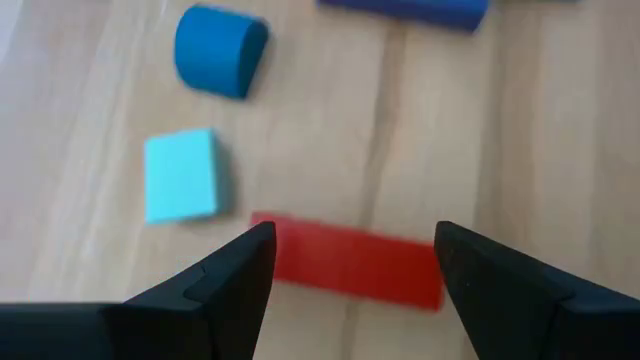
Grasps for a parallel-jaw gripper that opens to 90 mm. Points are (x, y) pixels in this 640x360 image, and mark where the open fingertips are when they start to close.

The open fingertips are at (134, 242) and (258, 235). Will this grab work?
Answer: No

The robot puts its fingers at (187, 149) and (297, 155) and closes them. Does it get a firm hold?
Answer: No

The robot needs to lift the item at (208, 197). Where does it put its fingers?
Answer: [[136, 190], [249, 170]]

